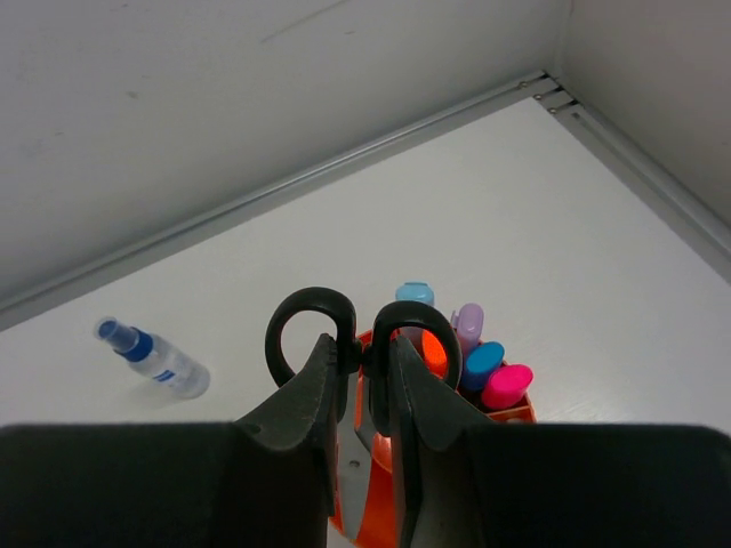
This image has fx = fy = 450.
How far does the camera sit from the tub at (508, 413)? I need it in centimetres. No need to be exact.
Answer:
approx. 28 centimetres
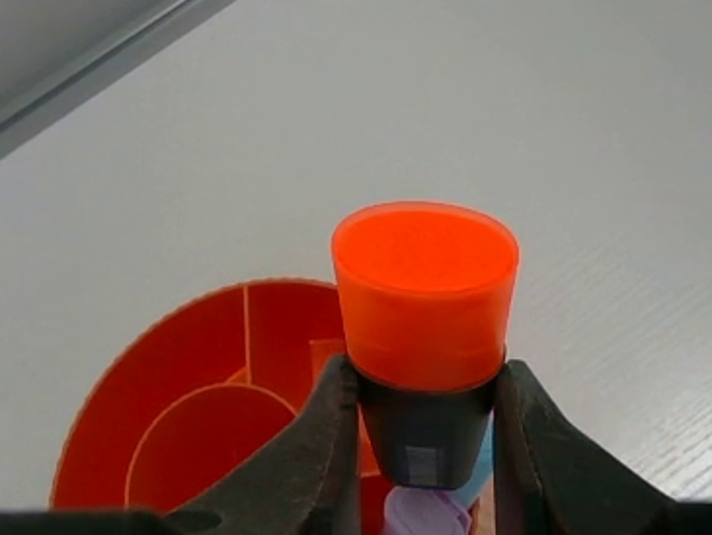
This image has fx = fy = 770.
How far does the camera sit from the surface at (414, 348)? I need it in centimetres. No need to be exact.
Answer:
approx. 12 centimetres
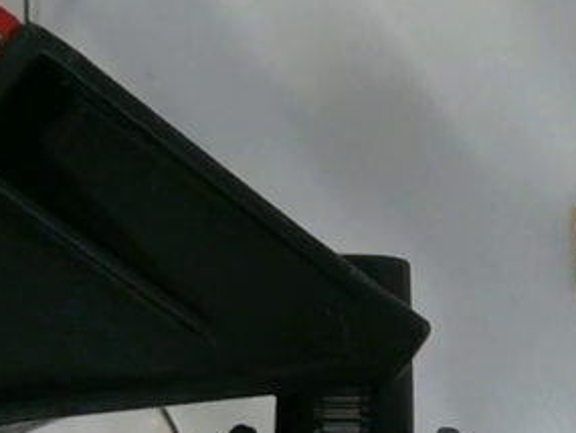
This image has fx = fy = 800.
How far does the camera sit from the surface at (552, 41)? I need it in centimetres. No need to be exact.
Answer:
approx. 28 centimetres
